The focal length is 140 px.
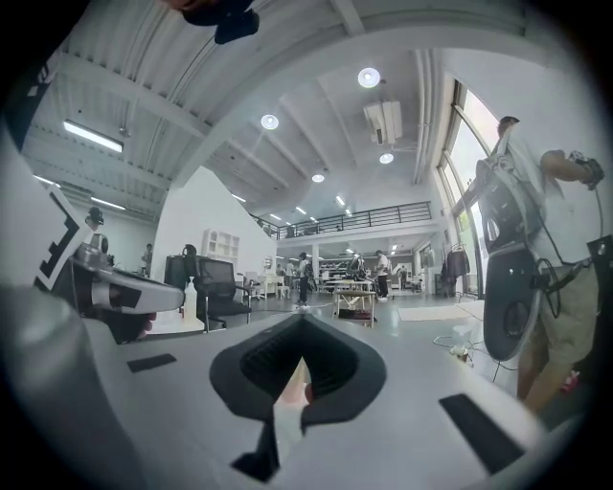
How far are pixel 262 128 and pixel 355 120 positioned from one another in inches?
132.40

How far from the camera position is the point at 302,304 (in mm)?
3812

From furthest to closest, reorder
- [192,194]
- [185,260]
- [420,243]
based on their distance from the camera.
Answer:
[420,243]
[192,194]
[185,260]

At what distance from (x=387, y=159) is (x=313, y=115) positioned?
2.976 meters

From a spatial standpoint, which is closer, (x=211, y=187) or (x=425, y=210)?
(x=211, y=187)

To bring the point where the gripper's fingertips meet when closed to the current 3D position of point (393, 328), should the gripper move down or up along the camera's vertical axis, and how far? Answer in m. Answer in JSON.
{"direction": "down", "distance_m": 1.242}

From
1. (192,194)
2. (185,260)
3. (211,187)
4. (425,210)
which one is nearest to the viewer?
(185,260)

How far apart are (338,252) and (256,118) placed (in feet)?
21.991

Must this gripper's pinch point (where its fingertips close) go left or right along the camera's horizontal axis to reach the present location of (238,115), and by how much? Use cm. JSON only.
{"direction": "left", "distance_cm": 68.4}

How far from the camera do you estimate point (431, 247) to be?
467.7 centimetres

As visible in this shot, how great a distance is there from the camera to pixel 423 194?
4619 millimetres

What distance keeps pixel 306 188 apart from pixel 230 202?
450.9 centimetres

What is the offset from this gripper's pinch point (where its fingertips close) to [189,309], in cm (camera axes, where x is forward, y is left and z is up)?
(63.2, 74.4, -37.6)

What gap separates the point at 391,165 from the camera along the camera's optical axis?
5251 mm

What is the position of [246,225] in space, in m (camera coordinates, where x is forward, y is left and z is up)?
(4.570, 1.945, 0.593)

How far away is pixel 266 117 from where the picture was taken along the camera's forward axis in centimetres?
322.0

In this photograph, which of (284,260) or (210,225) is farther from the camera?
(284,260)

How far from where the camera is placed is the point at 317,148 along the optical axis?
17.402 feet

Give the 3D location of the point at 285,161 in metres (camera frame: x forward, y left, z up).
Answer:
(6.243, 0.922, 3.861)

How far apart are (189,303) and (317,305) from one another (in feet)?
11.173

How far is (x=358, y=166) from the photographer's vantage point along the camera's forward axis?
19.503 feet

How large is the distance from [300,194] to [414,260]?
6.529m

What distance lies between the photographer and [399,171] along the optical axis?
5.169 metres

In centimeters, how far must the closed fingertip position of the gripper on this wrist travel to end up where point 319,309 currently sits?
358.0

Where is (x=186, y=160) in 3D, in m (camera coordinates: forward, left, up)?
(1.660, 1.823, 1.272)

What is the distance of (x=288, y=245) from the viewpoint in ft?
24.265

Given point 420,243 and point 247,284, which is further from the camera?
point 420,243
